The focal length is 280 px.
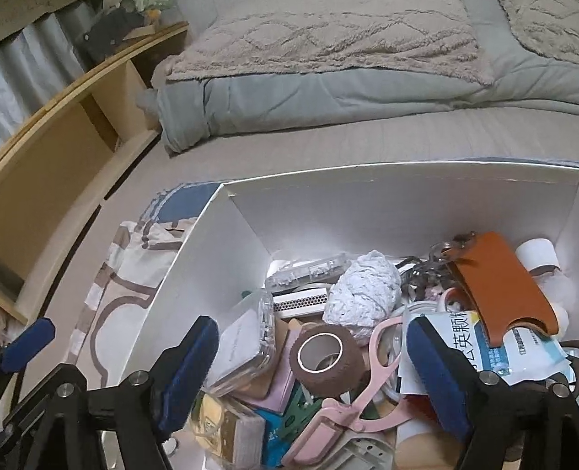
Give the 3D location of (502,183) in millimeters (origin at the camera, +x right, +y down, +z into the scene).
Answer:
(150, -39, 157)

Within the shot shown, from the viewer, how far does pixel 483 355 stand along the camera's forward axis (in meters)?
0.11

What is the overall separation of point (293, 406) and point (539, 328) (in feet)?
0.54

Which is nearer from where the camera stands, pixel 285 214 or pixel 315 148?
pixel 285 214

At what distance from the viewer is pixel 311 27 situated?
46.8 centimetres

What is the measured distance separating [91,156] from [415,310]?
1.04m

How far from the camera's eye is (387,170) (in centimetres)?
18.8

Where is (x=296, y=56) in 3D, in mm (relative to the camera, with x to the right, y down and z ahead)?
(6, -360, 488)

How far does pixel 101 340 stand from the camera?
1.013 ft

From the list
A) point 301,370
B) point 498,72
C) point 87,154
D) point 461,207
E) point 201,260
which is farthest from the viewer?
point 87,154

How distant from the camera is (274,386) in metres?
0.18

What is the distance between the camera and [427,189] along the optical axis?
0.19m

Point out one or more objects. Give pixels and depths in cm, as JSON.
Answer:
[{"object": "medicine packet", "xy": [522, 359], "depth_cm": 9.6}, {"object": "orange leather holder", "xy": [502, 282], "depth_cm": 13.8}, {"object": "brown tape roll", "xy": [338, 377], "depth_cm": 14.5}, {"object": "white cardboard box", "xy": [403, 205], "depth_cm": 20.4}, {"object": "white crumpled ball", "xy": [365, 292], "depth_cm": 18.9}]

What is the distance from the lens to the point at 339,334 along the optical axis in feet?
0.54

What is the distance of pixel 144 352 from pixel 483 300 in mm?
228

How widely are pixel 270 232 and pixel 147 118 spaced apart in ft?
2.55

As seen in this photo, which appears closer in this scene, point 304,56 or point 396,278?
point 396,278

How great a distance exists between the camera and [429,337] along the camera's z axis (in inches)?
3.55
